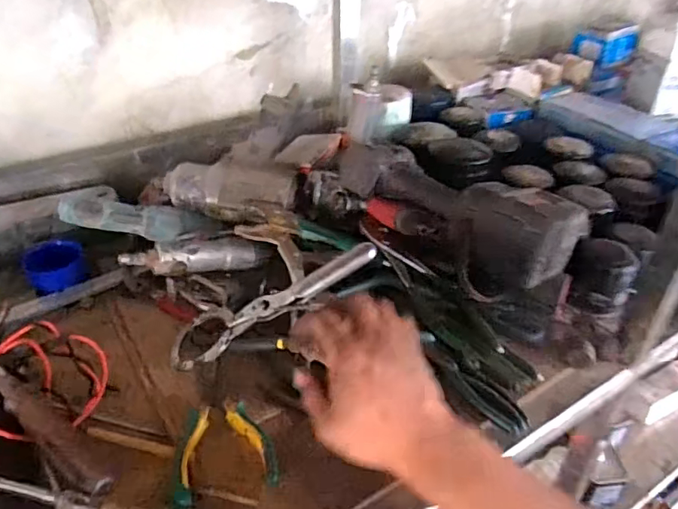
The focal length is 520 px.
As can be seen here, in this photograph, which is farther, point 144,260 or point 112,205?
point 112,205

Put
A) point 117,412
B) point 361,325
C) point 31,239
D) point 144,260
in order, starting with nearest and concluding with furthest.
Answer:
point 361,325
point 117,412
point 144,260
point 31,239

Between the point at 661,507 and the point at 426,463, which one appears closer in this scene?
the point at 426,463

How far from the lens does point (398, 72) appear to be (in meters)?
1.02

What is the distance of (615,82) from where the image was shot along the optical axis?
38.71 inches

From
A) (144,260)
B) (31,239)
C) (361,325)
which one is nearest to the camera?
(361,325)

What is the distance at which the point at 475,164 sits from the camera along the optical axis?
0.71 meters

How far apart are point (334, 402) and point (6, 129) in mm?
656

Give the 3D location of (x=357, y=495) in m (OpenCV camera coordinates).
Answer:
(0.014, 0.193, 0.412)

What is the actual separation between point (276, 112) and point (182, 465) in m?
0.48

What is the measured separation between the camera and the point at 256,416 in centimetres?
47.3

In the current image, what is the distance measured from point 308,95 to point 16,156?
1.590ft

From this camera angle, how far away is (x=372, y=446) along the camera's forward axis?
1.089 feet

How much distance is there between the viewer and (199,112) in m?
0.85

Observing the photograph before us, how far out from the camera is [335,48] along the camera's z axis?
31.93 inches

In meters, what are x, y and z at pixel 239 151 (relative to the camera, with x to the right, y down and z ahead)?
(-0.134, -0.139, 0.698)

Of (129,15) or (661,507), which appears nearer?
(129,15)

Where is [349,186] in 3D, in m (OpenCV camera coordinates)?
(0.013, -0.083, 0.631)

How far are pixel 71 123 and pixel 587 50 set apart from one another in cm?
98.6

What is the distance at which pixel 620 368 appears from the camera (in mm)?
524

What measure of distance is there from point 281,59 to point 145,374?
58.6 centimetres

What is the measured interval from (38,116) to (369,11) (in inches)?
22.55

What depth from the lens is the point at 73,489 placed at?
0.39 meters
